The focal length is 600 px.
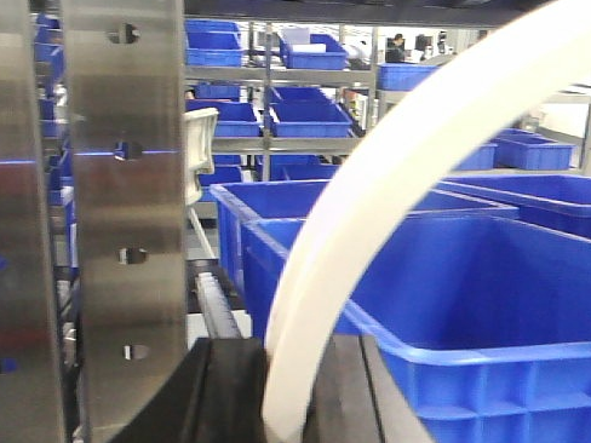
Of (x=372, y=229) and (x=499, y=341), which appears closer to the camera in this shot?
(x=372, y=229)

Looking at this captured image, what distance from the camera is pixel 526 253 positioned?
0.669 metres

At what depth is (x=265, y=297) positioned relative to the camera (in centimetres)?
58.6

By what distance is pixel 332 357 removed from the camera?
0.334ft

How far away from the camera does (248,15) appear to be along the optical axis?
3.120ft

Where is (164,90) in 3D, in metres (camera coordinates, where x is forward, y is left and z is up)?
(0.251, 0.055, 0.055)

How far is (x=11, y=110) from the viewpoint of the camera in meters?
0.232

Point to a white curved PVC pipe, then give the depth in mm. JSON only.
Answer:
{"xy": [384, 173], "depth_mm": 85}

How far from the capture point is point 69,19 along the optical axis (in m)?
0.233

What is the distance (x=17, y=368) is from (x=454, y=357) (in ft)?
0.650

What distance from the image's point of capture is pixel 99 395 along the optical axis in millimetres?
283

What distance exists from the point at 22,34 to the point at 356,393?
20.0 cm

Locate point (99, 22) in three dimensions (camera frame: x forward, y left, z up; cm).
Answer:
(23.6, 7.8, 7.9)

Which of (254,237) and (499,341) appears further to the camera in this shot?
(499,341)

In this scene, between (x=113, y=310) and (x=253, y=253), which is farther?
(x=253, y=253)

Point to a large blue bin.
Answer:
[505, 343]

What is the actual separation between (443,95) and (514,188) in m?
1.209

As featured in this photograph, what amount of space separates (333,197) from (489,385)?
0.763 ft

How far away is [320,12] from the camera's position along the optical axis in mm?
977
